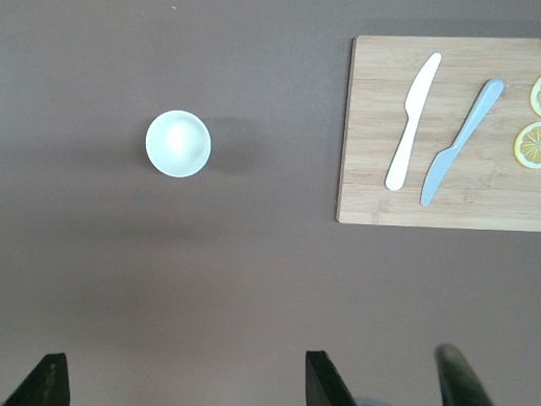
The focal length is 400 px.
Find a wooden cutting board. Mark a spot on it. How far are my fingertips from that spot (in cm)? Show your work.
Where the fingertips would meet: pixel (186, 357), depth ~ 16.4 cm
Wooden cutting board: pixel (487, 192), depth ~ 52.3 cm
Forward = object depth - fingertip depth = 52.3 - 16.4 = 35.9 cm
Right of the fingertips ~ 36.9 cm
Down from the fingertips ~ -8.3 cm
Distance = sqrt(forward**2 + right**2 + down**2) = sqrt(35.9**2 + 36.9**2 + (-8.3)**2) = 52.1 cm
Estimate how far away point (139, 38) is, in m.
0.518
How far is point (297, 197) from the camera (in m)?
0.552
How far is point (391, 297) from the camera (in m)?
0.576
